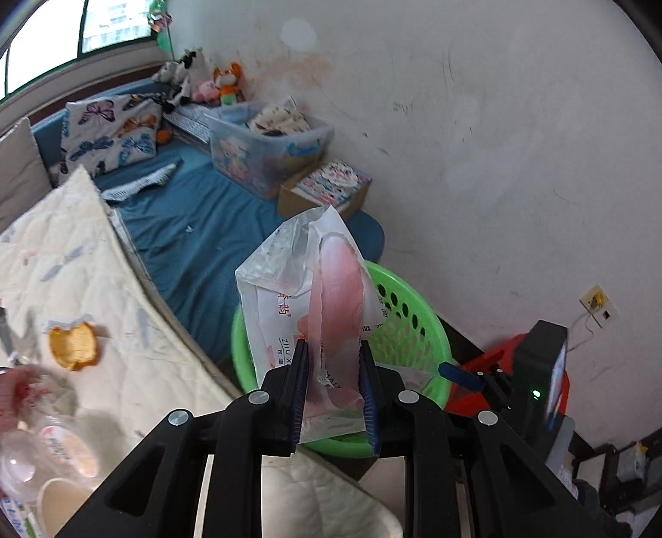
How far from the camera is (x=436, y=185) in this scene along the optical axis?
77.3cm

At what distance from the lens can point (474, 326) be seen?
0.91 metres

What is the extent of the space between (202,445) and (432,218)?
0.90 m

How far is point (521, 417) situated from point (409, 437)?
4.79 inches

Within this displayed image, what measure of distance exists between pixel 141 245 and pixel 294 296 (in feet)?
2.46

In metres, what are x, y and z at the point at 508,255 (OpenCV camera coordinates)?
(0.570, -0.052, 0.716)

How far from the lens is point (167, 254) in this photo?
0.66 meters

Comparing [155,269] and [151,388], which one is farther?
[155,269]

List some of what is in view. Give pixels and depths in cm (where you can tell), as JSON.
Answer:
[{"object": "green perforated basket", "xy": [421, 328], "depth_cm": 36.2}, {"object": "white quilted bed", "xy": [94, 290]}, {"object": "orange peel", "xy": [74, 343]}, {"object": "clear cup", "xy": [33, 454]}]

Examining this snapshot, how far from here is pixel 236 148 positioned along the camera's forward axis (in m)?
0.82

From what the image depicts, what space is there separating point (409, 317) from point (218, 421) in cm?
34.8

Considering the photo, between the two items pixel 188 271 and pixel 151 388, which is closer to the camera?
pixel 151 388

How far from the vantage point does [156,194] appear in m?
0.80

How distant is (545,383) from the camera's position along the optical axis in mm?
104

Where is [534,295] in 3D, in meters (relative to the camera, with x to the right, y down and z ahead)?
(0.695, 0.081, 0.703)

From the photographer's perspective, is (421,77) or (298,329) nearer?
(298,329)

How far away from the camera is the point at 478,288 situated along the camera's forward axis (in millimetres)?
839

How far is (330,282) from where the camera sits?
4.50 inches
